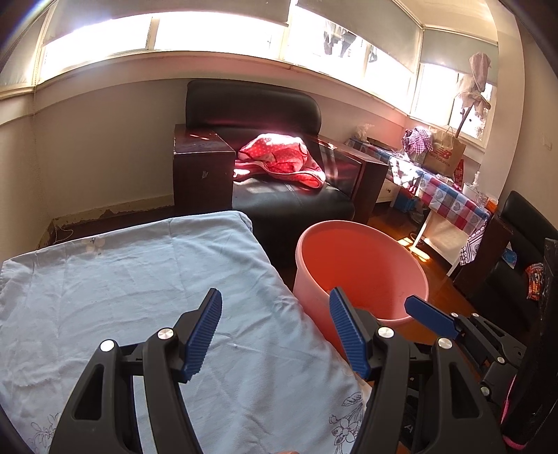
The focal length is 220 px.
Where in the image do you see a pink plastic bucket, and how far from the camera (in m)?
(362, 265), 0.408 m

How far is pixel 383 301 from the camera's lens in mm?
382

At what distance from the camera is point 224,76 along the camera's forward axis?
93.1cm

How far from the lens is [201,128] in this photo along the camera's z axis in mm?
904

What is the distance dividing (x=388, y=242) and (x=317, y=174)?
2.065 feet

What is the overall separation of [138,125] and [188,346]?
4.191ft

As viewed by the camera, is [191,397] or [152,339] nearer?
[152,339]

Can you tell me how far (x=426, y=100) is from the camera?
1.509 metres

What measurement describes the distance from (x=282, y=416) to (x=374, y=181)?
96.2cm

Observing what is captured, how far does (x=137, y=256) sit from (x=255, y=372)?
24.2 centimetres

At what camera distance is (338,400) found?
162mm

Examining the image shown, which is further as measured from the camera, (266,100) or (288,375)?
(266,100)

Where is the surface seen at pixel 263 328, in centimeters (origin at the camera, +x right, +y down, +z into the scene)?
(-1.5, 10.6, 23.4)

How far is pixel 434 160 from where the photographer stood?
1.305 meters

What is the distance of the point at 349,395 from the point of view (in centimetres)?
16.6

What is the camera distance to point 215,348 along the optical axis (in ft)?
0.669

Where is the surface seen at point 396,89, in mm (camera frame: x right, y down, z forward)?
(1199, -1483, 1544)

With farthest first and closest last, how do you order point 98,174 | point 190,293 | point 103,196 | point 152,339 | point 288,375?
1. point 103,196
2. point 98,174
3. point 190,293
4. point 288,375
5. point 152,339
